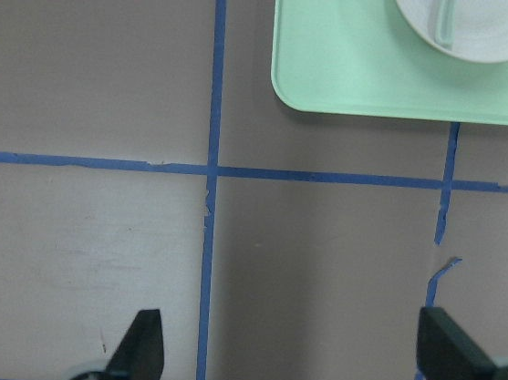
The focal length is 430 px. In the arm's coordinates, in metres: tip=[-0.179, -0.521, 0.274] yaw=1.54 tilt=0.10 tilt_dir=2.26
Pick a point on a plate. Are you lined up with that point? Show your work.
Plate: at (476, 31)
Spot straight below the gripper: (255, 217)
Gap right in the picture: about 0.215 m
Gap up in the picture: about 0.177 m
Picture right, in the arm's axes = (cos(yaw), sin(yaw)) = (cos(1.54), sin(1.54)) = (0.031, 1.000)
Picture up, in the arm's axes = (-sin(yaw), cos(yaw)) = (-1.000, 0.031)
Move = gap right * picture right + gap up * picture up = 0.215 * (0.031, 1.000) + 0.177 * (-1.000, 0.031) = (-0.170, 0.220) m
Target = tip + move = (-0.179, -0.521) + (-0.170, 0.220) = (-0.349, -0.301) m
Length of the move = sqrt((-0.170)^2 + 0.220^2) = 0.278 m
Lined up (within 0.02 m)? 0.278 >= 0.02, so no
